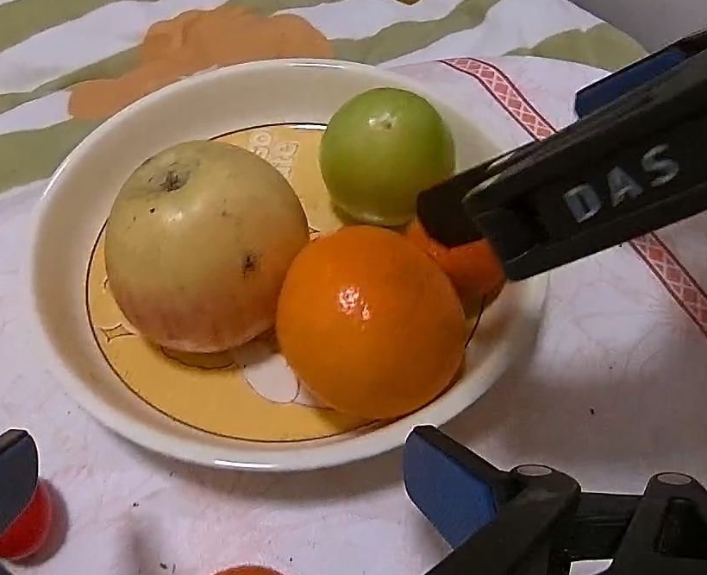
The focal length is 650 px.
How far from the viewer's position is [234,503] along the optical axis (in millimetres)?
203

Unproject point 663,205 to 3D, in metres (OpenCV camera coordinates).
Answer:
(0.059, -0.015, 0.110)

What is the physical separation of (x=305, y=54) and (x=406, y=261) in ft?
1.694

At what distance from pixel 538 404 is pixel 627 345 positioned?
5.0 centimetres

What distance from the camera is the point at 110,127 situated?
10.53 inches

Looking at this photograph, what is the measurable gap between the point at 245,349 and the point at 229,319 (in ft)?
0.113

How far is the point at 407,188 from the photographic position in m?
0.239

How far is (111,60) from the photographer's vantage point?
662 mm

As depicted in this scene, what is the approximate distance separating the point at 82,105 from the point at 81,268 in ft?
1.439

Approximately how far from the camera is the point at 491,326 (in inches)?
8.81

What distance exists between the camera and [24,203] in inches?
11.45

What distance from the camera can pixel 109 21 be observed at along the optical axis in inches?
26.64

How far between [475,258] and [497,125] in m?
0.123

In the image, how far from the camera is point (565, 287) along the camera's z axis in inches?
10.24

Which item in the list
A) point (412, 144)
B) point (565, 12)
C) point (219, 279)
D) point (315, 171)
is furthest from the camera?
point (565, 12)

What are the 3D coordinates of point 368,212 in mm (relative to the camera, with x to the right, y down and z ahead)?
(6, -29, 249)

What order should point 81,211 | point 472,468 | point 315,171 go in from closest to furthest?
point 472,468
point 81,211
point 315,171

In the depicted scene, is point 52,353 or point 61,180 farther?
point 61,180

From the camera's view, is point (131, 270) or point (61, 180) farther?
point (61, 180)

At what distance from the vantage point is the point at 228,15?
2.261 ft

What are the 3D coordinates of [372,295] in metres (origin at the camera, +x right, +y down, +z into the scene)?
(0.006, 0.002, 0.185)

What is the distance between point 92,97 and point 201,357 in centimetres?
49.8

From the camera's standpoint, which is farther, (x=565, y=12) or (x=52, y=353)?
(x=565, y=12)
